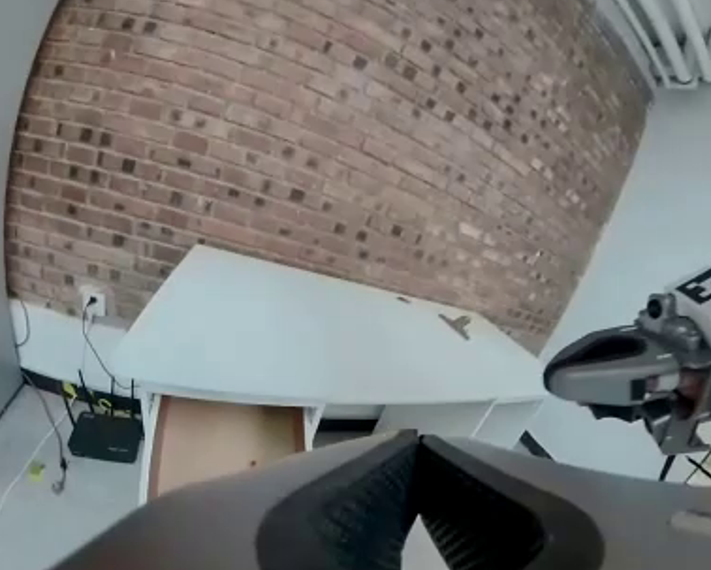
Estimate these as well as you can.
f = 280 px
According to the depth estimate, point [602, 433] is 110cm from the camera.
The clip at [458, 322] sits 98cm from the camera.
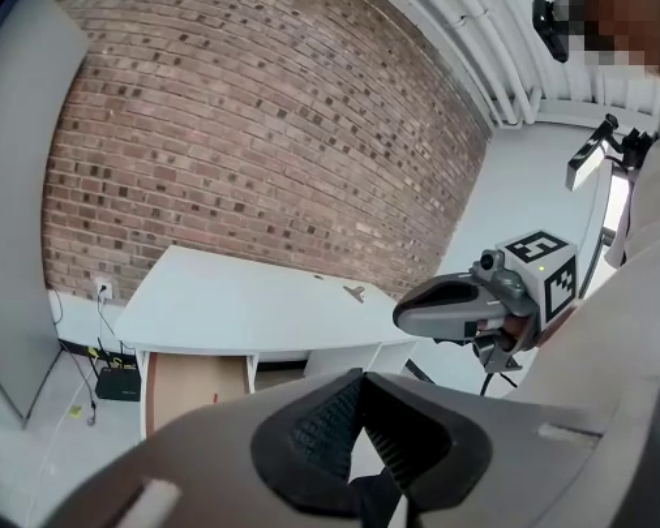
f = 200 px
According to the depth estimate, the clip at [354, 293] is 104cm from the camera.
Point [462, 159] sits 136cm from the camera.
